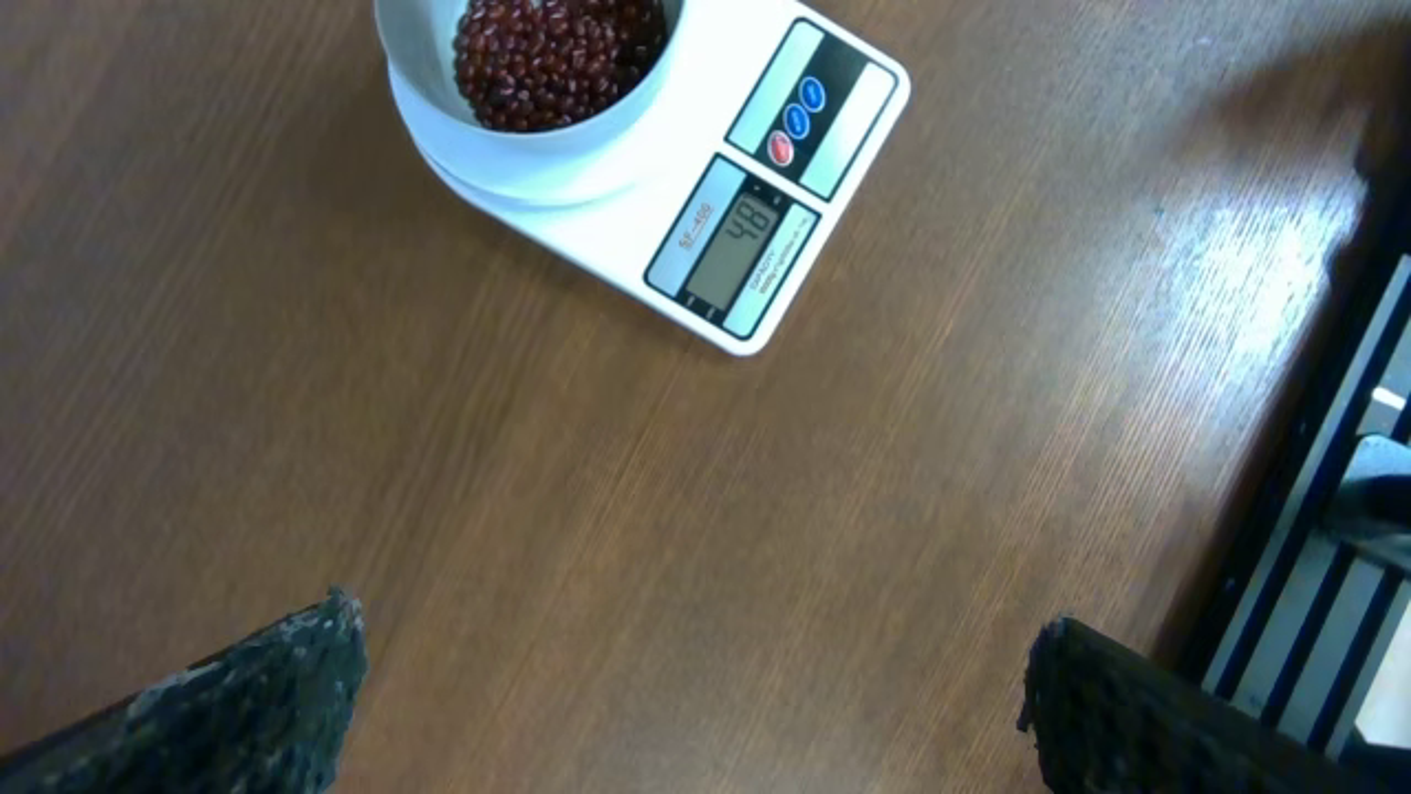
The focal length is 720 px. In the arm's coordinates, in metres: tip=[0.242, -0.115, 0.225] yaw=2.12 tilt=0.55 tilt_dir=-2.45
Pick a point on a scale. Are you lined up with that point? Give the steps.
Scale: at (693, 208)
Going straight down, the gripper lands at: (748, 518)
Offset right in the image ≈ -0.025 m
Offset up in the image ≈ 0.138 m
Image right, in the arm's axes = (cos(yaw), sin(yaw)) = (cos(2.12), sin(2.12)) = (-0.522, 0.853)
Image up, in the arm's axes = (-sin(yaw), cos(yaw)) = (-0.853, -0.522)
Move = offset right × image right + offset up × image up = -0.025 × (-0.522, 0.853) + 0.138 × (-0.853, -0.522) = (-0.105, -0.093) m
Goal = tip + move = (0.242, -0.115) + (-0.105, -0.093) = (0.137, -0.208) m
Distance to move = √((-0.105)² + (-0.093)²) = 0.140 m
Lined up (within 0.02 m)? 0.140 ≥ 0.02, so no
